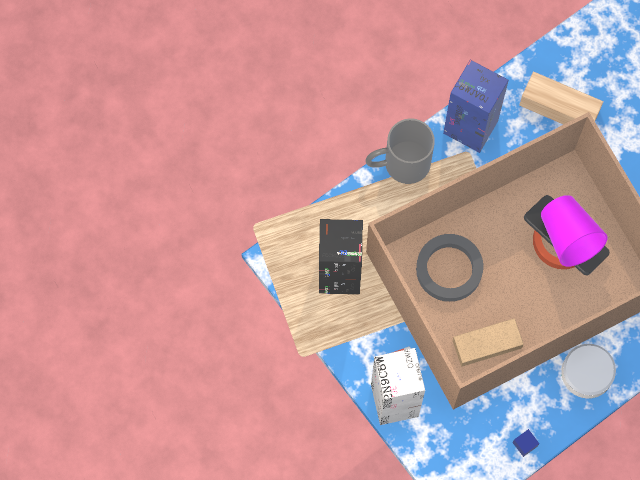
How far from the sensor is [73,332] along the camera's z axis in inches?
161.09

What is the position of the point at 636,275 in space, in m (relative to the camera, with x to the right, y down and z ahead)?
(0.522, 0.059, 3.273)

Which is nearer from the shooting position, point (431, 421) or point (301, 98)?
point (431, 421)

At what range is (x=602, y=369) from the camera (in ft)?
10.492

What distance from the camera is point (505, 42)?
4.266 m

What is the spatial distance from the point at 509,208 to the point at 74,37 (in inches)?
52.72

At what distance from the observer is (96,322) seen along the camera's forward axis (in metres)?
4.098

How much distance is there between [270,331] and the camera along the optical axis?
4092 mm

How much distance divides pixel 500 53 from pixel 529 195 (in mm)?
1004

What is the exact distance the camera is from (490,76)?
315.8 centimetres

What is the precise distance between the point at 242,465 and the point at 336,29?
966 mm

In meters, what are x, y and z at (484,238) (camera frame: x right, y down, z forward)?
(0.273, -0.002, 3.290)

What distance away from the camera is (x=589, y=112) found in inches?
129.98

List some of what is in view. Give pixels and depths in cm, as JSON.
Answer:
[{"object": "block", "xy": [557, 100], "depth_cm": 330.7}]

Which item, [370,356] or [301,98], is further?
[301,98]

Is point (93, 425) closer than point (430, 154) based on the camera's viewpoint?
No

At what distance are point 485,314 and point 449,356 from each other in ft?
0.304

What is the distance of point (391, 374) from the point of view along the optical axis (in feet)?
9.877
